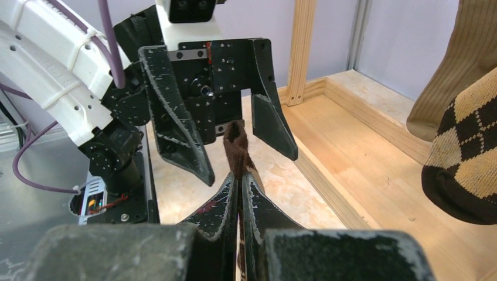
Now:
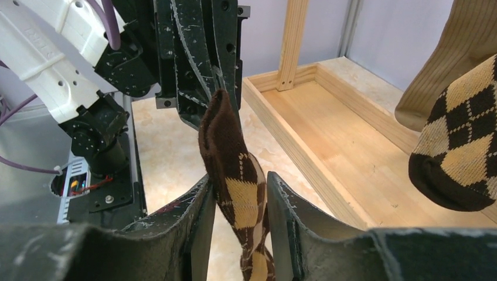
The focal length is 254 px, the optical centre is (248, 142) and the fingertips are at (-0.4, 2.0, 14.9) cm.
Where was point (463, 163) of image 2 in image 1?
[478, 174]
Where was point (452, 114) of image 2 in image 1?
[462, 125]
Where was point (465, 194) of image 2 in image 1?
[483, 207]
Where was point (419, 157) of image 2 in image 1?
[432, 169]
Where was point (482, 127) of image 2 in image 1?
[493, 137]
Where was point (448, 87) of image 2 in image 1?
[455, 98]
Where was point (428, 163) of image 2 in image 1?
[441, 175]
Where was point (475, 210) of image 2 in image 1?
[494, 223]
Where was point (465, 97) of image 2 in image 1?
[474, 108]
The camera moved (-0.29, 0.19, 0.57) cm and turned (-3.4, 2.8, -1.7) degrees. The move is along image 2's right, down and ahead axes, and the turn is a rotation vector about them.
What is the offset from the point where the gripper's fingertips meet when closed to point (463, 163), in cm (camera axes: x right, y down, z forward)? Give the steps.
Match in image 1: (478, 174)
Lens distortion: small
Corrected for the turn = (478, 174) rotated by (3.4, -2.8, 1.7) degrees = (454, 164)
Shift in x = 454 - 463 = -9 px, too small to triangulate
Depth by eye ≈ 20.3 cm
Right of the camera ≈ 17.5 cm
Down from the camera ≈ 1.7 cm
From the fingertips = (right, down, depth) - fingertips = (17.5, 1.7, 20.3) - (-0.4, 2.0, 14.9) = (17.9, -0.3, 5.4) cm
Between the fingers? no
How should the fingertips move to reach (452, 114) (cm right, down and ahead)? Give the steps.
Match in image 1: (462, 125)
Lens distortion: small
Corrected for the turn = (462, 125) rotated by (3.4, -2.8, 1.7) degrees = (443, 117)
Shift in x = 443 - 452 = -9 px, too small to triangulate
Depth by eye ≈ 21.0 cm
Right of the camera ≈ 17.1 cm
Down from the camera ≈ -2.3 cm
From the fingertips = (right, down, depth) - fingertips = (17.1, -2.3, 21.0) - (-0.4, 2.0, 14.9) = (17.5, -4.3, 6.1) cm
Between the fingers? no
